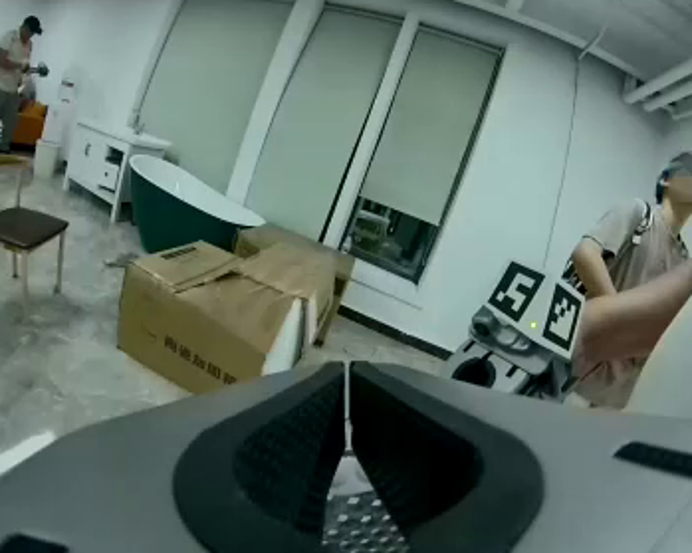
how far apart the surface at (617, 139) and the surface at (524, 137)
Around 79.4cm.
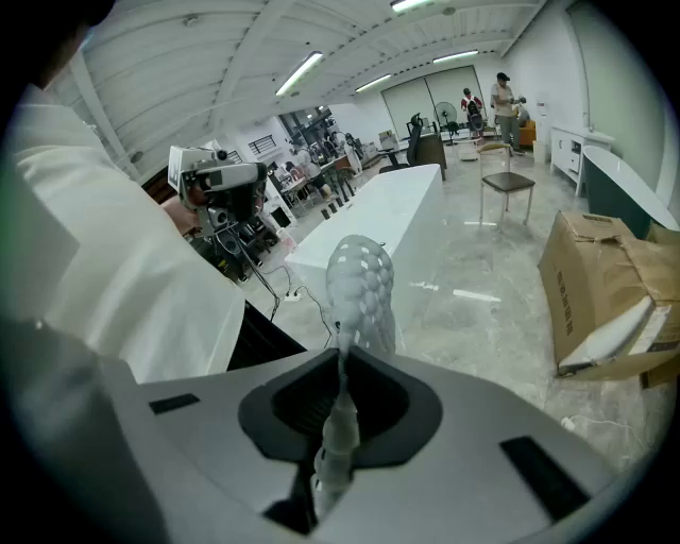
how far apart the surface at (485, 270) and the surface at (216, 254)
Around 331.3cm.
